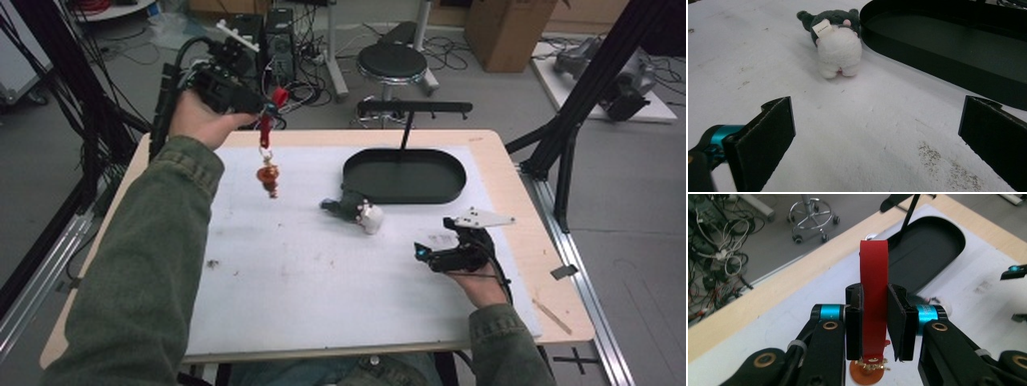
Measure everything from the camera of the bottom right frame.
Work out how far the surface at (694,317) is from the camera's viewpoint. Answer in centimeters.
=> 100.7 centimeters.
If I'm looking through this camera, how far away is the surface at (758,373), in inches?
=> 2.0 inches.
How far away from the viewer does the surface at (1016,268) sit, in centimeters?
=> 35.7 centimeters.
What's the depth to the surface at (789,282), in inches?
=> 17.5 inches.
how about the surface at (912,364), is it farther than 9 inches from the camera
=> Yes.
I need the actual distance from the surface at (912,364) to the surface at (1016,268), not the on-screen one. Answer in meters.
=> 0.294 meters.
